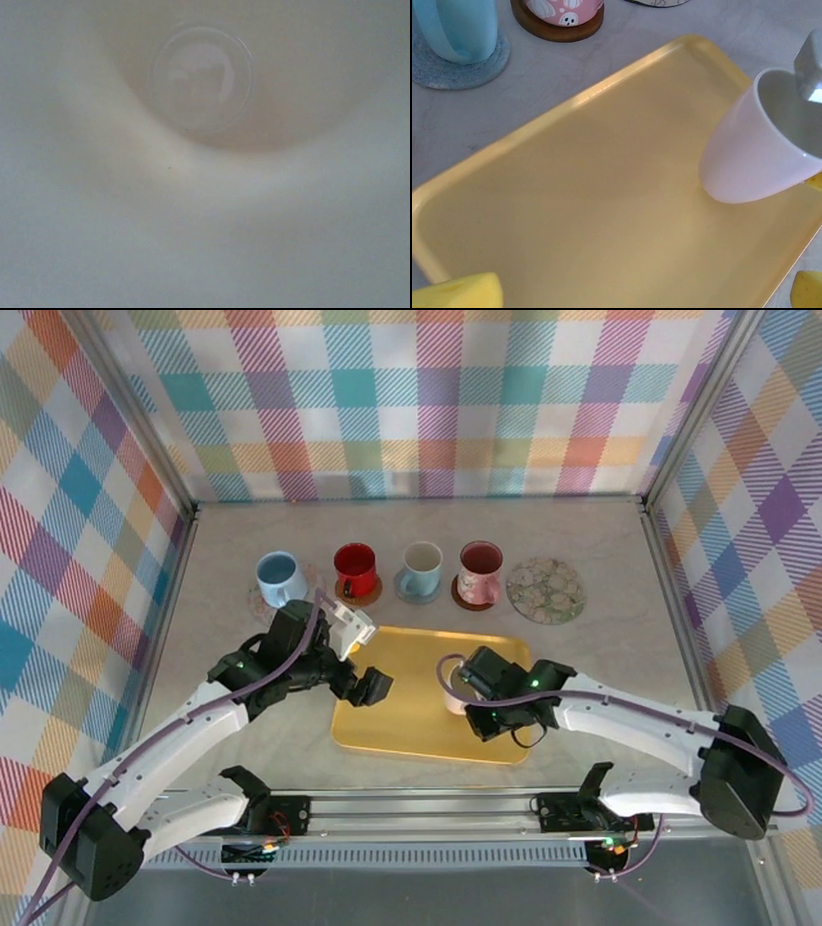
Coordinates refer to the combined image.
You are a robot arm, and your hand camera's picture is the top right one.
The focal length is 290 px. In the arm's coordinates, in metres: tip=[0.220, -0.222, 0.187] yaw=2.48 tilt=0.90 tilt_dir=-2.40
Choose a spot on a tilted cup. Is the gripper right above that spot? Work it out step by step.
Tilted cup: at (758, 163)
Going straight down, the gripper lands at: (603, 302)
Offset right in the image ≈ 0.096 m
Offset up in the image ≈ 0.088 m
Image right, in the arm's axes = (cos(yaw), sin(yaw)) = (cos(2.48), sin(2.48)) = (-0.789, 0.614)
Image up, in the arm's axes = (-sin(yaw), cos(yaw)) = (-0.614, -0.789)
Move = offset right * image right + offset up * image up = 0.096 * (-0.789, 0.614) + 0.088 * (-0.614, -0.789) = (-0.130, -0.010) m
Target = tip + move = (0.220, -0.222) + (-0.130, -0.010) = (0.090, -0.232) m
Distance to move = sqrt((-0.130)^2 + (-0.010)^2) = 0.130 m
Lined up (within 0.02 m)? 0.130 >= 0.02, so no
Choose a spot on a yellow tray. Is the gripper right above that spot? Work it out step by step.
Yellow tray: at (559, 243)
Going straight down, the gripper lands at: (603, 302)
Offset right in the image ≈ -0.040 m
Offset up in the image ≈ 0.046 m
Image right, in the arm's axes = (cos(yaw), sin(yaw)) = (cos(2.48), sin(2.48)) = (-0.789, 0.614)
Image up, in the arm's axes = (-sin(yaw), cos(yaw)) = (-0.614, -0.789)
Move = offset right * image right + offset up * image up = -0.040 * (-0.789, 0.614) + 0.046 * (-0.614, -0.789) = (0.003, -0.061) m
Target = tip + move = (0.220, -0.222) + (0.003, -0.061) = (0.223, -0.283) m
Distance to move = sqrt(0.003^2 + (-0.061)^2) = 0.061 m
Lined up (within 0.02 m)? 0.061 >= 0.02, so no
